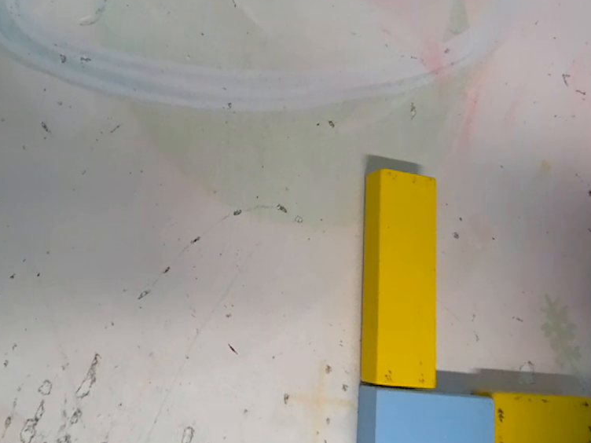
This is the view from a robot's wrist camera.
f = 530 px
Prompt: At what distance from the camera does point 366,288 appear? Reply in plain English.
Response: Roughly 9.6 in.

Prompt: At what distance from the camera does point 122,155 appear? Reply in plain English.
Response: Roughly 8.4 in.

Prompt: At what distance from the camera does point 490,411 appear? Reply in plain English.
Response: Roughly 9.6 in.

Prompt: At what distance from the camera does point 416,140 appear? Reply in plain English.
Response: Roughly 10.7 in.

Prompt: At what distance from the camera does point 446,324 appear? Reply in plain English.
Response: Roughly 10.3 in.

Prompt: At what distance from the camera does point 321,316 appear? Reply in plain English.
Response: Roughly 9.4 in.

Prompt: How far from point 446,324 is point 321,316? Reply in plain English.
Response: 2.6 in or so.

